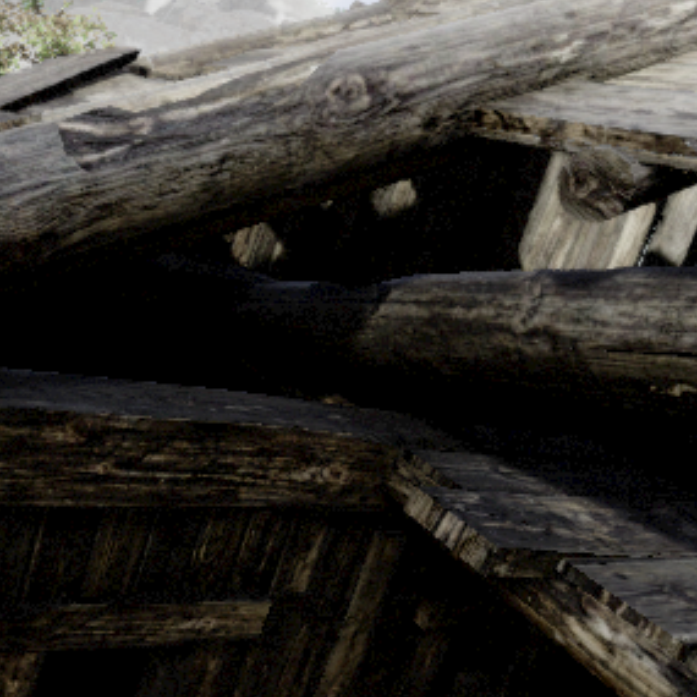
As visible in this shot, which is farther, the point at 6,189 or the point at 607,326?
the point at 607,326

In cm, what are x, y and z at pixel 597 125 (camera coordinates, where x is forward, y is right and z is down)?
(280, 84, -75)

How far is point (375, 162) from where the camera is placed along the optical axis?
3146mm

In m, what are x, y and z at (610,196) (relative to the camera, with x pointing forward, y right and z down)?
(2.73, 0.86, -0.50)

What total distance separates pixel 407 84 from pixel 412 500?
162cm

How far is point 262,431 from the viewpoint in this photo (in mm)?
3338

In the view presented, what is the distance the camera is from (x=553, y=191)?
34.1 feet

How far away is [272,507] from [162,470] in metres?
0.61

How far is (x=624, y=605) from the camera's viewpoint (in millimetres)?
2763

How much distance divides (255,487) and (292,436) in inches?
11.1

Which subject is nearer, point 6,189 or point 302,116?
point 6,189

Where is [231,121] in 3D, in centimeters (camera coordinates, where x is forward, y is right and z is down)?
(284, -43, -80)

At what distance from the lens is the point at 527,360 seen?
3.18 meters

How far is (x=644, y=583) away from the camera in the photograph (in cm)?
300

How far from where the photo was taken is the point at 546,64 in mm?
3432

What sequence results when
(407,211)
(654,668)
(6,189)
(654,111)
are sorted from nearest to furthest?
(6,189) < (654,668) < (654,111) < (407,211)

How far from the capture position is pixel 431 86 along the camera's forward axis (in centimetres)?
316

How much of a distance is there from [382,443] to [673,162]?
1.77 metres

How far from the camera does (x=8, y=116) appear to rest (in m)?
4.86

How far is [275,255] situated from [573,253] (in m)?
4.55

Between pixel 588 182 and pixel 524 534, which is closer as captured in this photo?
pixel 588 182

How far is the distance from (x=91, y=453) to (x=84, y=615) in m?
0.79

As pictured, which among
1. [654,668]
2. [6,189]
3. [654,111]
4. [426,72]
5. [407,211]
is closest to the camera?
[6,189]
